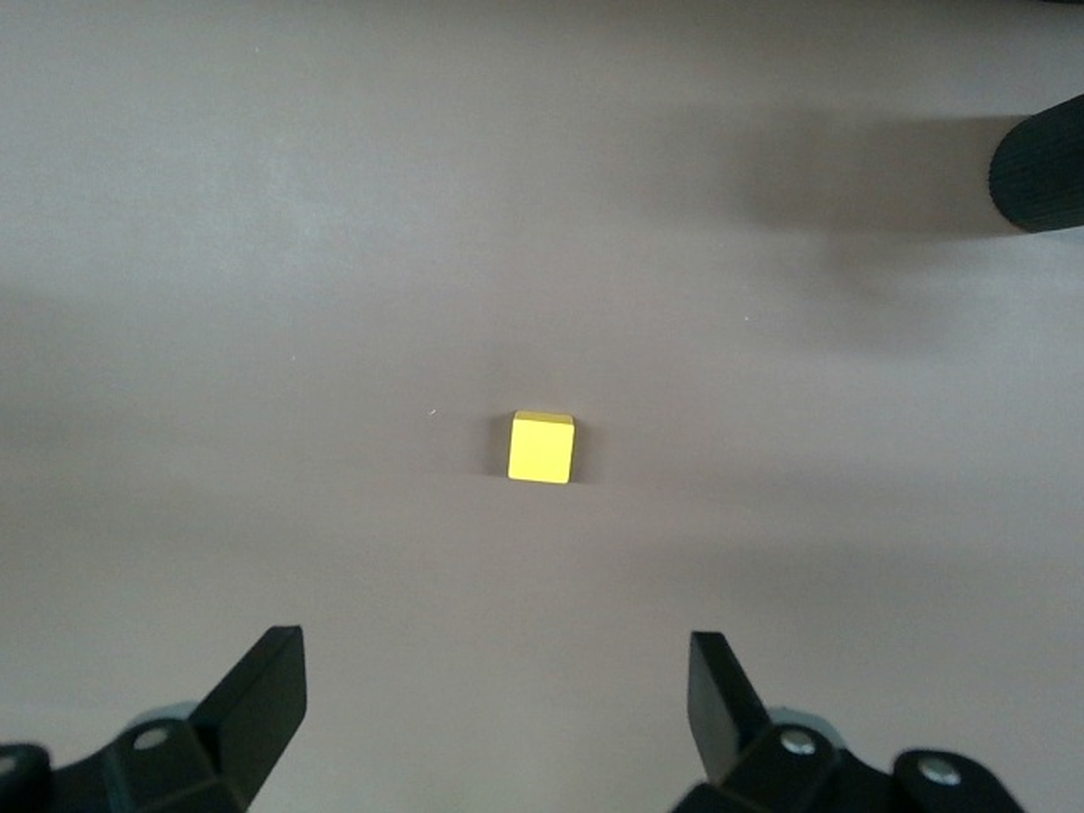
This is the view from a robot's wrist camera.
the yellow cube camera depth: 53.7 centimeters
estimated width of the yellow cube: 5.0 centimeters
